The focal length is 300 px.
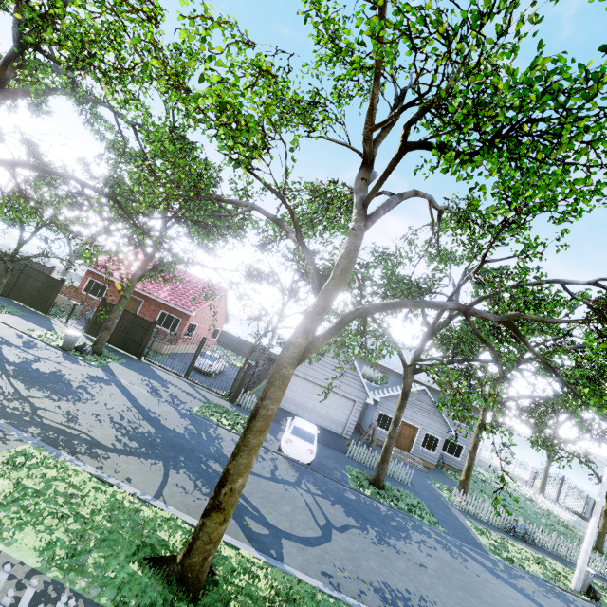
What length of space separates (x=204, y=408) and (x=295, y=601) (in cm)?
1071

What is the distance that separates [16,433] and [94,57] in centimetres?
1032

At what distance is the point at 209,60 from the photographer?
5.04 meters

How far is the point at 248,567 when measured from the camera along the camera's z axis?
6883 mm

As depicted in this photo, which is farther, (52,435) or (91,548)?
(52,435)

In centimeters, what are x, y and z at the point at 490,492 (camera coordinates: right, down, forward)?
(1563, 1579, 2533)

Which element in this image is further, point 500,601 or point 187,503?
point 500,601

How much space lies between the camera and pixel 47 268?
25.5 metres

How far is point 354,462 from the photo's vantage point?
17.8 meters

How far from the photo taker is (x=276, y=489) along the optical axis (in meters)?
11.0

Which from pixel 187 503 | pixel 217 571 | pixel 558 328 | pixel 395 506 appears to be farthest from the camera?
pixel 395 506

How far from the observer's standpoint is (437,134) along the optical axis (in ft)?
20.1

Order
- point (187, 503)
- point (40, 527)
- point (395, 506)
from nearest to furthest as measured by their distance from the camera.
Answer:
point (40, 527), point (187, 503), point (395, 506)

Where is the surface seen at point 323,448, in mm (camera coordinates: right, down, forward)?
(1206, 8556, 17953)

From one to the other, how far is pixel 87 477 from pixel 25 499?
154 centimetres

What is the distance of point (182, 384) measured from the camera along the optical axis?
59.6ft

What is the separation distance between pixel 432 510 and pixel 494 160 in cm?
1729

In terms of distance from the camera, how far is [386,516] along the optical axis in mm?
12820

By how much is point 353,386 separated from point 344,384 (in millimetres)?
587

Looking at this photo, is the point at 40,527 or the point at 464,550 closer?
the point at 40,527

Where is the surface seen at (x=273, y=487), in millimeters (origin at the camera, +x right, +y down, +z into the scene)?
(-1092, 6708, 11094)

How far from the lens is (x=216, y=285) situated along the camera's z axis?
30516 mm

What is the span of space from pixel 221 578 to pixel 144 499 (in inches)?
108
